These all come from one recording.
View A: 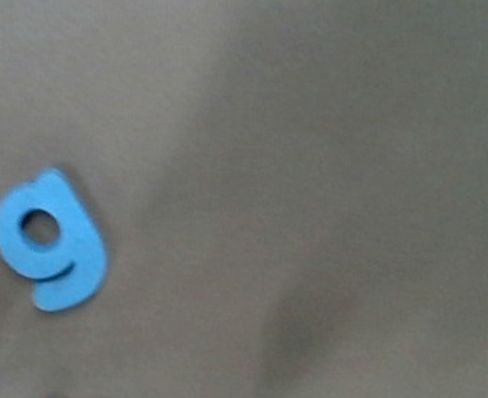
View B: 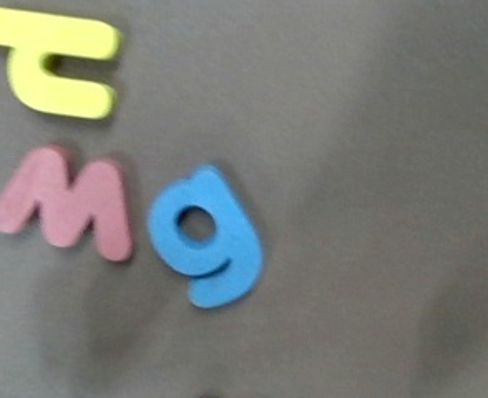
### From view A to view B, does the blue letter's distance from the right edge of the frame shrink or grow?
shrink

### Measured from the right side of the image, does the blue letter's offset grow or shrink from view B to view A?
grow

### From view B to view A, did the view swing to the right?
yes

